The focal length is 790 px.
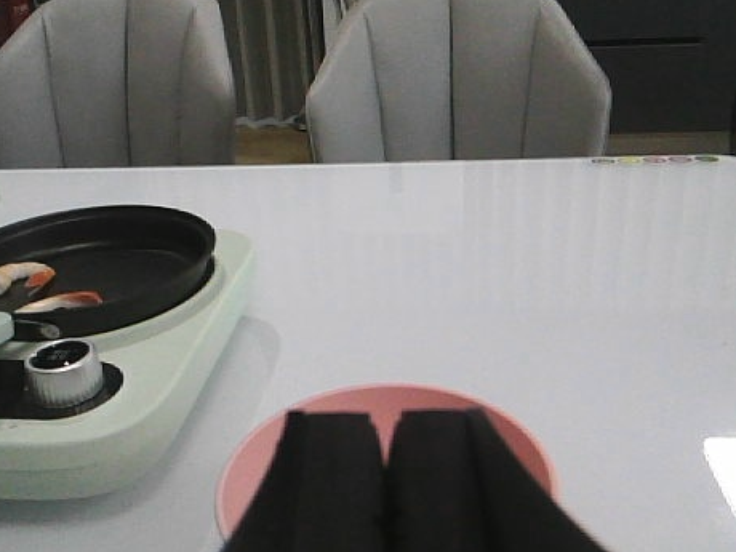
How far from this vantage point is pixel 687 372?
0.49 metres

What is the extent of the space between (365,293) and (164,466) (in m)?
0.23

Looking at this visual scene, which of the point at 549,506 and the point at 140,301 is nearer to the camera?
the point at 549,506

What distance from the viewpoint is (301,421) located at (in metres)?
0.11

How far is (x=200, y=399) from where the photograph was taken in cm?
48.9

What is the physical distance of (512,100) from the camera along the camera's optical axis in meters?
1.31

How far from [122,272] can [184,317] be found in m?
0.10

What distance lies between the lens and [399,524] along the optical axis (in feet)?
0.29

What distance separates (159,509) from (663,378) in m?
0.30

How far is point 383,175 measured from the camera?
2.887 feet

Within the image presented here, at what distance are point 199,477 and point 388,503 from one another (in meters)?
0.35

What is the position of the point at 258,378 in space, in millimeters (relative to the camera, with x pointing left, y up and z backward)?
(70, -66, -508)

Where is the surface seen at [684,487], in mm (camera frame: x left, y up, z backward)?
(-158, -105, -399)

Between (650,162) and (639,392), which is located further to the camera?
(650,162)

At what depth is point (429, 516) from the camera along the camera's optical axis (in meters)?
0.09

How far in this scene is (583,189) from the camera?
2.657 ft

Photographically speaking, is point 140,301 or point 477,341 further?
point 477,341

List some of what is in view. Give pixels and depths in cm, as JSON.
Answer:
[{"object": "pink bowl", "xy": [332, 400], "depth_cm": 38.4}]
